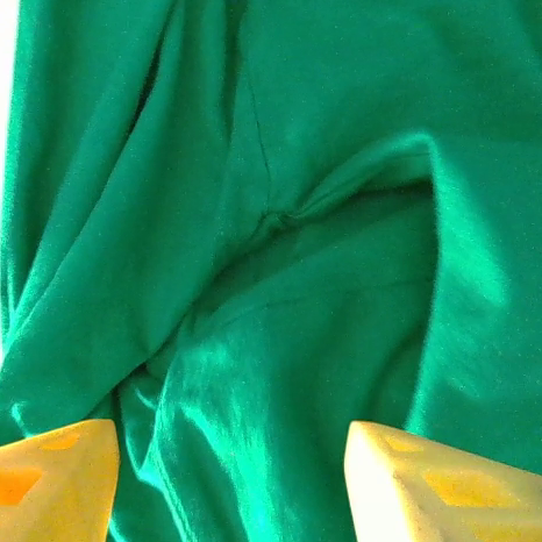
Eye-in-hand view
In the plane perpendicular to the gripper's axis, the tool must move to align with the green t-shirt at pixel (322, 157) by 0.03m right and 0.04m up.
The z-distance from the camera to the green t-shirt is 0.14m.
